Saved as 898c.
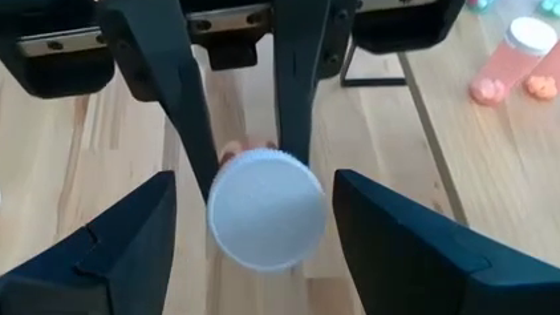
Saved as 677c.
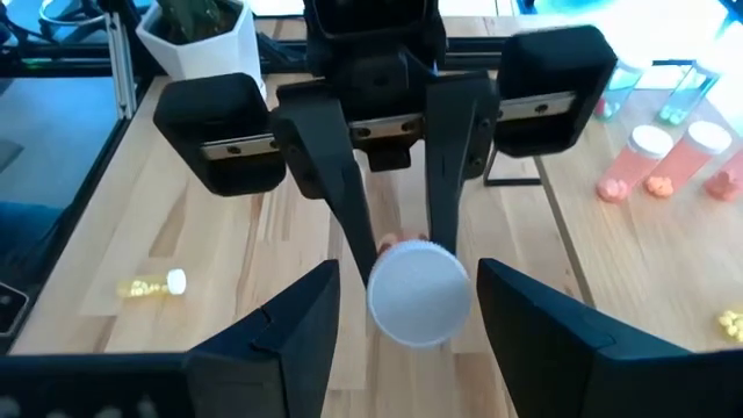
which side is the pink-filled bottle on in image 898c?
right

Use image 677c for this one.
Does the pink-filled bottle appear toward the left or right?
right

